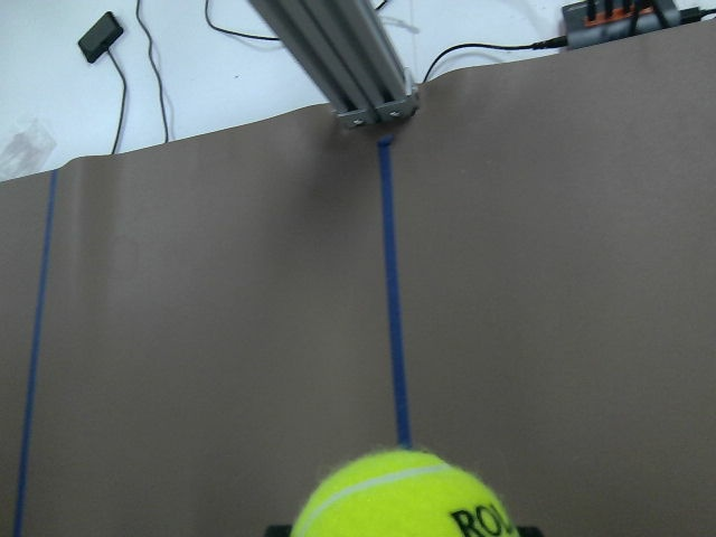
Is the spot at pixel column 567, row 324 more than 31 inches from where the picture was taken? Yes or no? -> No
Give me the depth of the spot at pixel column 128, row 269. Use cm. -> 50.0 centimeters
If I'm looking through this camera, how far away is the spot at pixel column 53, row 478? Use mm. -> 473 millimeters
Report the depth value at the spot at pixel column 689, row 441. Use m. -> 0.316 meters
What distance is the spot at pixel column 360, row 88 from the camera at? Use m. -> 0.399 meters
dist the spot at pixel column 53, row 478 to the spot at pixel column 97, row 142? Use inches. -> 15.8 inches
